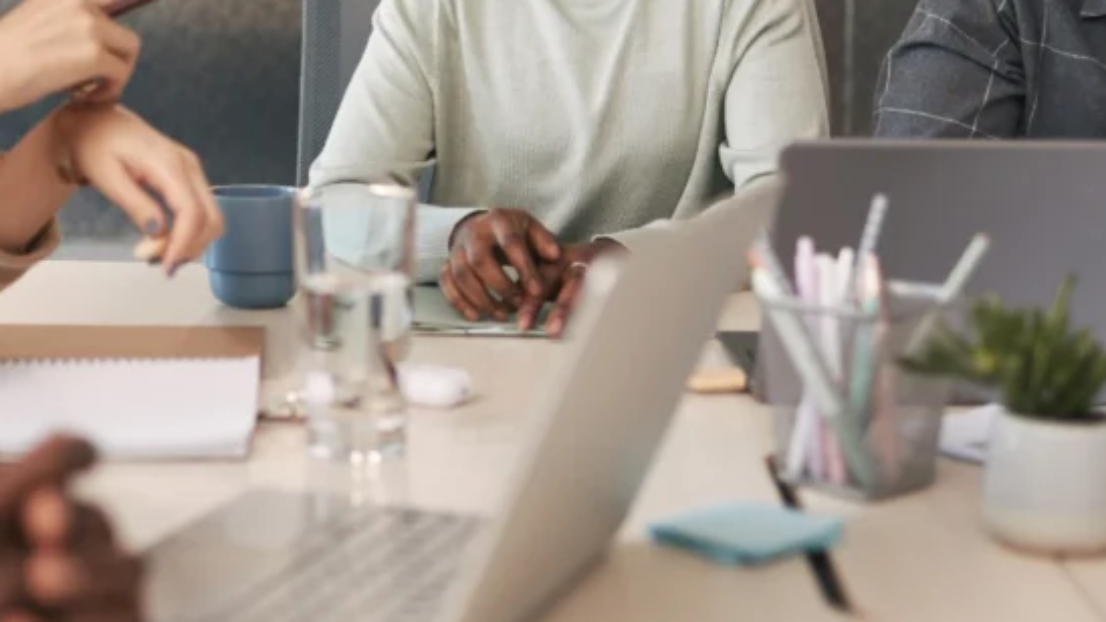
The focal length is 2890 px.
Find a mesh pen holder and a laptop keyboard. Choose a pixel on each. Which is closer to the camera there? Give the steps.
Mesh pen holder: pixel (852, 394), depth ≈ 147.3 cm
Laptop keyboard: pixel (340, 588), depth ≈ 131.2 cm
Depths: 131.2 < 147.3
Closer: laptop keyboard
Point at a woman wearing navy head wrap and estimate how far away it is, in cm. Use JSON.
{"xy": [584, 7], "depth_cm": 239.0}
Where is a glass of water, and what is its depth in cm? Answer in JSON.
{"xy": [356, 316], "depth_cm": 155.1}
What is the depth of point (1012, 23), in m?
2.27
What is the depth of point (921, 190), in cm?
162.8
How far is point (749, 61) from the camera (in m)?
2.29
